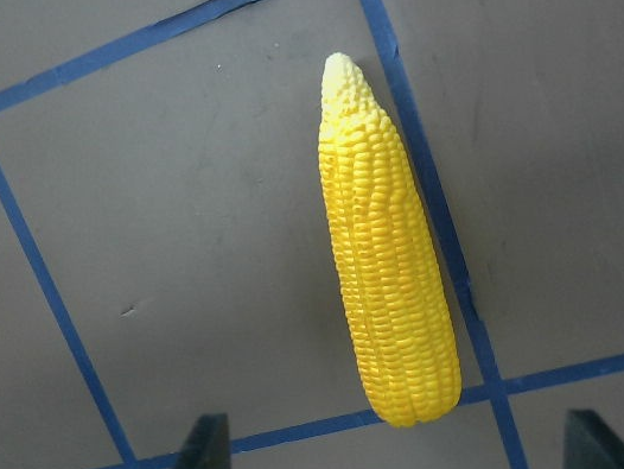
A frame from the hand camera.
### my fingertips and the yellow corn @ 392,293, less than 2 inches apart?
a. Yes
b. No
b

